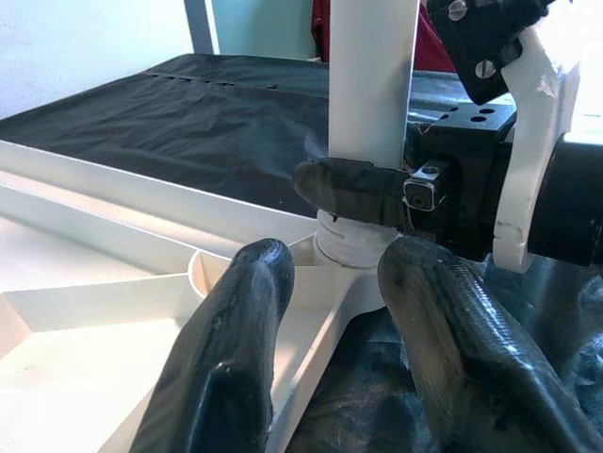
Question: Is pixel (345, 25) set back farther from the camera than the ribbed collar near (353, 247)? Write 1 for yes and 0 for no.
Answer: 0

